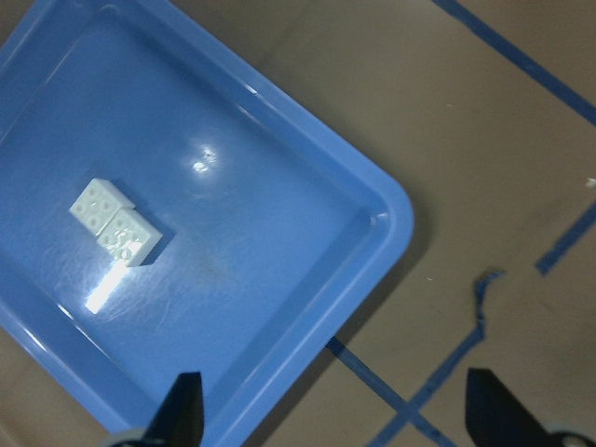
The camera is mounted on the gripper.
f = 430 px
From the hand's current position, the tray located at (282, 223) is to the left.
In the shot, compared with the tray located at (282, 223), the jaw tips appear lower.
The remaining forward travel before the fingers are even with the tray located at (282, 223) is 6.6in.
